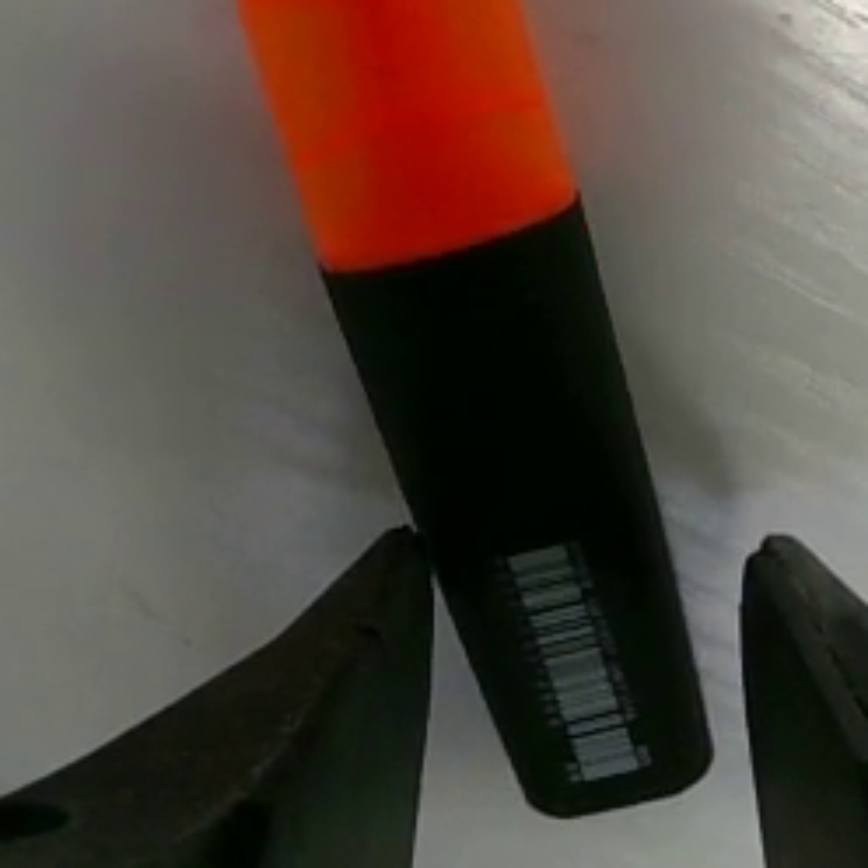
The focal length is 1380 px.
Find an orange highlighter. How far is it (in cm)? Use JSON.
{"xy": [383, 19], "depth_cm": 12.4}
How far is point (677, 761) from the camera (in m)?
0.156
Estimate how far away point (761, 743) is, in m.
0.126
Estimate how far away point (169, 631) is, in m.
0.166
